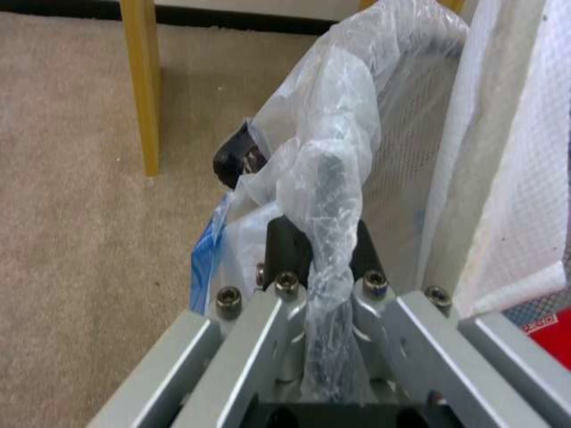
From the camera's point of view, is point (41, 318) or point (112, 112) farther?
point (112, 112)

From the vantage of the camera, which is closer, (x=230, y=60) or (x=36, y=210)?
(x=36, y=210)

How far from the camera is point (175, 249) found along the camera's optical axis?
20.22 inches

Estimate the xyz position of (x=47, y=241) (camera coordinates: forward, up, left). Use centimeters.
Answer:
(48.9, -3.6, 40.1)

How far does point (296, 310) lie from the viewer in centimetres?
9.5

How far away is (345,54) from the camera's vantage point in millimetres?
139

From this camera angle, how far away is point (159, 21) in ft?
3.423

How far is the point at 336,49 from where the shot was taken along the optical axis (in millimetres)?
141

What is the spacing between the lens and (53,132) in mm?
645

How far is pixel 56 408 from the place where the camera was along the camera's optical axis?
35.3 cm

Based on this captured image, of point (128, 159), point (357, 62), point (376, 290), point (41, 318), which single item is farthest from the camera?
point (128, 159)

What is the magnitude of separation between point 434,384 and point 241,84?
35.30 inches

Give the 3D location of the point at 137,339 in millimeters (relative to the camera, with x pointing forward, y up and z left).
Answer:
(415, -136, 211)

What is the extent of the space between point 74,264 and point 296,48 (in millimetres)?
919

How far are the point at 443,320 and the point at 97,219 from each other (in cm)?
59.1

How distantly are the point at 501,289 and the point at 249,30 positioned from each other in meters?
1.177

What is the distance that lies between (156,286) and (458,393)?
1.557 ft

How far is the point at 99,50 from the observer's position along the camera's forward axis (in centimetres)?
87.9

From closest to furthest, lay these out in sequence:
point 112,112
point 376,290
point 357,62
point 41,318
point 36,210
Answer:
point 376,290
point 357,62
point 41,318
point 36,210
point 112,112

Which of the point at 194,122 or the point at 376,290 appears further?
the point at 194,122

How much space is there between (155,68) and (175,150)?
6.52 inches

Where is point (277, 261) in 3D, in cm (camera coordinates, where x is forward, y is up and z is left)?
(11.1, -1.4, 0.3)

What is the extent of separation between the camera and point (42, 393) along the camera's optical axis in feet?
1.184
